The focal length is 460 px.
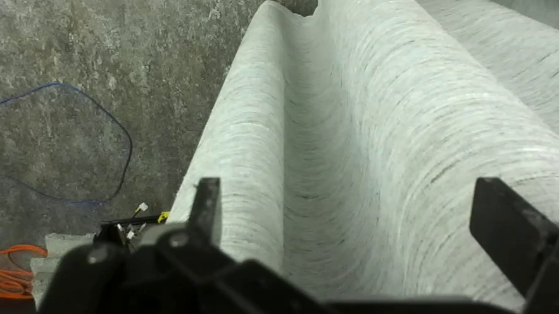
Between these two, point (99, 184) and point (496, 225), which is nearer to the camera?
point (496, 225)

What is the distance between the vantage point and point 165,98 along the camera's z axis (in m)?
1.42

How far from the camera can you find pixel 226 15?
1.29 meters

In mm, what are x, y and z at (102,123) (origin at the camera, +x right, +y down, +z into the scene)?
(-573, -108, 1469)

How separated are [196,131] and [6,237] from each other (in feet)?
2.84

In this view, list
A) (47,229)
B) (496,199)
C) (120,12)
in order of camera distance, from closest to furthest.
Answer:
(496,199)
(120,12)
(47,229)

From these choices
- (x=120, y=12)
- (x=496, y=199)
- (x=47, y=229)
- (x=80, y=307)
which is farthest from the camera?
(x=47, y=229)

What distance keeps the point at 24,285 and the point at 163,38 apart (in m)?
1.15

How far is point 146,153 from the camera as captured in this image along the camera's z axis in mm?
1508

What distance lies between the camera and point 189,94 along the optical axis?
1410 millimetres

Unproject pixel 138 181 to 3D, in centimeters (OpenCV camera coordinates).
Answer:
(-47.7, 8.1, 155.1)

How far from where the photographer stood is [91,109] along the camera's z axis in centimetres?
144.9

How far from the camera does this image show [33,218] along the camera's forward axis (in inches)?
64.60

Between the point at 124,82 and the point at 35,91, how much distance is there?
0.981 feet

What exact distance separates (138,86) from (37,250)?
81.4 cm

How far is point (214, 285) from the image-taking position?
93 mm

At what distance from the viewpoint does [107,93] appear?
1.42 meters

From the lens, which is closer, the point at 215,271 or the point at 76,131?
the point at 215,271

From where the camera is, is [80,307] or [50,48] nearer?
[80,307]

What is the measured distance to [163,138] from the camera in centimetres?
148.1

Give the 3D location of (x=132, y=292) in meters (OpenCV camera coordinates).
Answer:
(-0.035, 0.032, 0.110)

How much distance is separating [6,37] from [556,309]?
1.59 metres

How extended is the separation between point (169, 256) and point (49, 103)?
1.53 meters
